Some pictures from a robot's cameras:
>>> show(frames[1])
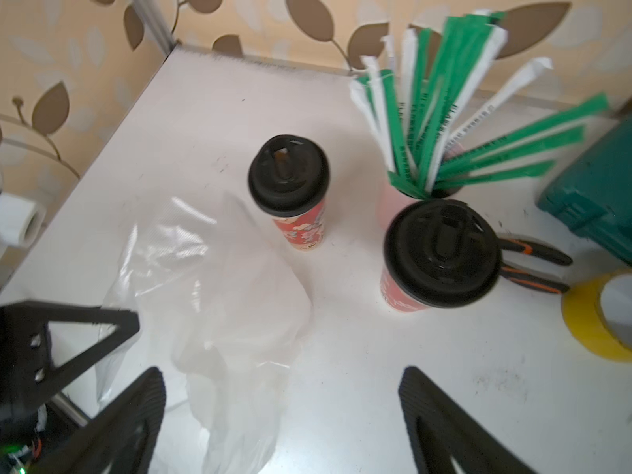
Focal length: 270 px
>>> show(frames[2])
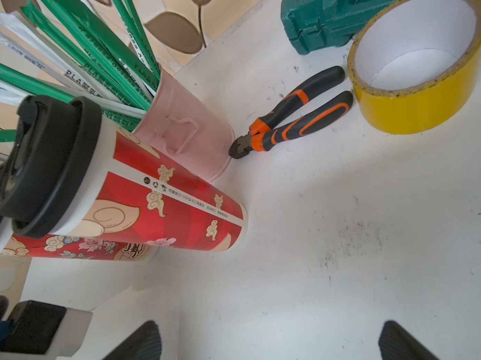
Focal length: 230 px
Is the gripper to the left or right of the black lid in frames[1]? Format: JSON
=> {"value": "left"}
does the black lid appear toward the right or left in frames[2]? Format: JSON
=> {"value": "left"}
